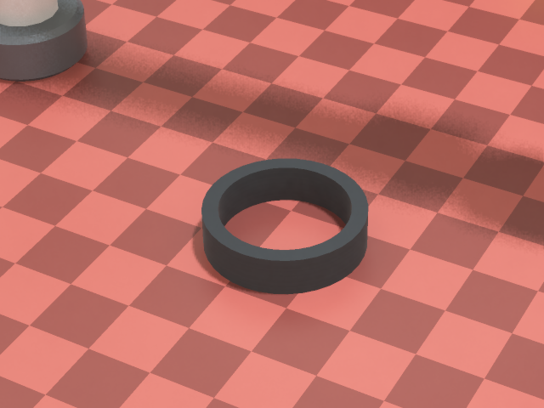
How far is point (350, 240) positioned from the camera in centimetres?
79.6

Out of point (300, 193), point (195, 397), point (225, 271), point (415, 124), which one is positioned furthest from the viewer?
point (415, 124)

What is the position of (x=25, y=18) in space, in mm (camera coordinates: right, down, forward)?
(-164, -123, 959)

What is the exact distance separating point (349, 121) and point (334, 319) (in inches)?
7.41

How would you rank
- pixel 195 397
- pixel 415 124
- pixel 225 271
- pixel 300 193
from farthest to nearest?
pixel 415 124 → pixel 300 193 → pixel 225 271 → pixel 195 397

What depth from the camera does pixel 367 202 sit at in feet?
2.698

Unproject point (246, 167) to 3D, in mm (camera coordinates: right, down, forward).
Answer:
(-15, -21, 851)

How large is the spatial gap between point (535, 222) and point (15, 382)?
0.313 meters

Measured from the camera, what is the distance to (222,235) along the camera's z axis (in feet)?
2.627

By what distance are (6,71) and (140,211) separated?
0.173 metres

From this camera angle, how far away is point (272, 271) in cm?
78.8

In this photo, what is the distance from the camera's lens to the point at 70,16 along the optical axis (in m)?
0.972

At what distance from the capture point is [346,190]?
2.728 ft

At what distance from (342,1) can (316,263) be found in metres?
0.321

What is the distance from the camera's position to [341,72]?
0.976 metres

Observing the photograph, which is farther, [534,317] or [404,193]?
[404,193]

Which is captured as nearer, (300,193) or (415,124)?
(300,193)

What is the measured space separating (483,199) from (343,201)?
0.288ft

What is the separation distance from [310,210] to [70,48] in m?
0.224

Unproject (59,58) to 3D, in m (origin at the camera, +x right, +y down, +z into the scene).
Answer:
(-0.142, -0.098, 0.969)

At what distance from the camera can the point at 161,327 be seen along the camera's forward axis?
2.551 ft

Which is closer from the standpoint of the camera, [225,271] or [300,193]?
[225,271]

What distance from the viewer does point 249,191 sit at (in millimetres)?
853
